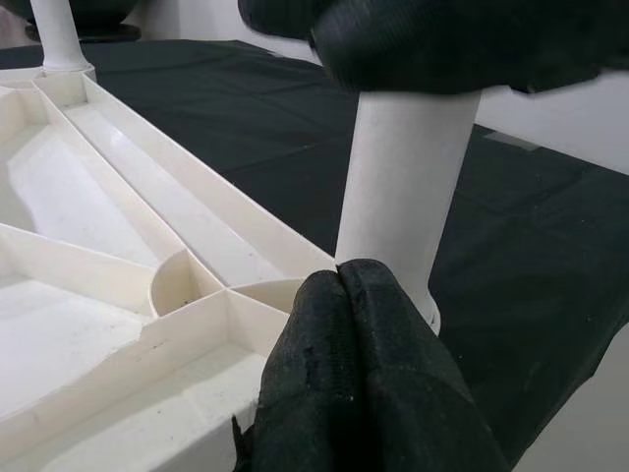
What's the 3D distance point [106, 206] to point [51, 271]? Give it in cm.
6.9 centimeters
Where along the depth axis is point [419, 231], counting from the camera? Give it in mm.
156 millimeters
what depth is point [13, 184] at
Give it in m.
0.259 meters
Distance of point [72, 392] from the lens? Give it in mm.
124 millimeters
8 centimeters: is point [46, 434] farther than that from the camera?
Yes
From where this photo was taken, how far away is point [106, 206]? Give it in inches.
9.8 inches
